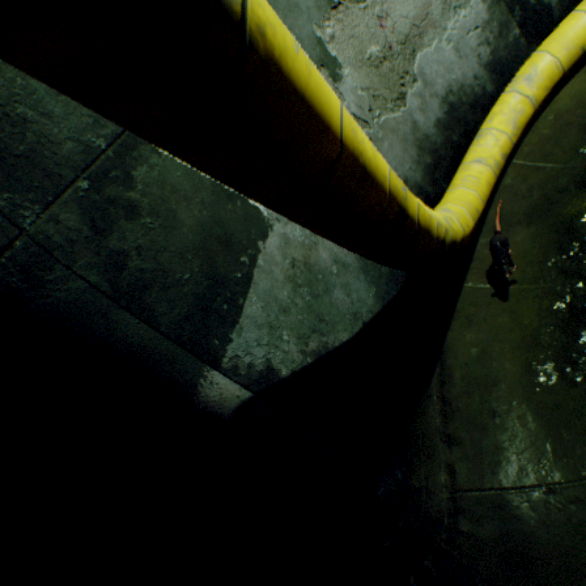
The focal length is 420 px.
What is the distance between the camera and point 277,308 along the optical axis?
2.61 m

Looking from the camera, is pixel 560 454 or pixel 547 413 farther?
pixel 547 413

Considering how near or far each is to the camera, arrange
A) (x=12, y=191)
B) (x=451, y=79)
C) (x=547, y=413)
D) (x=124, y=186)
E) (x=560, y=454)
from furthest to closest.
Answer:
(x=451, y=79) → (x=547, y=413) → (x=560, y=454) → (x=124, y=186) → (x=12, y=191)

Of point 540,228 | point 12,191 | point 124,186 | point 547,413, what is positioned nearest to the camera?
point 12,191

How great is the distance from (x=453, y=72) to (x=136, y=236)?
397 cm

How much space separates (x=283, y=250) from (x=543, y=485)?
89.2 inches

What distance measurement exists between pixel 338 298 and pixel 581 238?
222 centimetres

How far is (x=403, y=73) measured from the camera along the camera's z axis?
14.1 feet

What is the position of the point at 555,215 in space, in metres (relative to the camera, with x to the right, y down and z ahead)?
(2.45, -0.70, 3.88)

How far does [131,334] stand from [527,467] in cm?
253

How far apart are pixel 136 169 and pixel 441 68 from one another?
3.59 m

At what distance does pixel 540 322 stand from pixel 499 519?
1624 mm

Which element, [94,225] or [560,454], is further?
[560,454]

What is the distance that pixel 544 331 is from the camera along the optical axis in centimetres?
319

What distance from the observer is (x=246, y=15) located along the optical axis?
903 millimetres

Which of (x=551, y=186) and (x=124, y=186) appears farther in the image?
(x=551, y=186)

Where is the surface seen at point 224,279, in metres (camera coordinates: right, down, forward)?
(-0.38, -0.06, 2.39)

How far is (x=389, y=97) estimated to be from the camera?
13.9 ft

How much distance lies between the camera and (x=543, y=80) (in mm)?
4407

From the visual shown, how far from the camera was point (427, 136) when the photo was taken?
445 centimetres

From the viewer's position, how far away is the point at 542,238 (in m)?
3.81

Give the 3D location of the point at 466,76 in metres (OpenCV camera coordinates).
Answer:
(1.83, -2.23, 4.59)

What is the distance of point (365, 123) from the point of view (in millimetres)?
4045
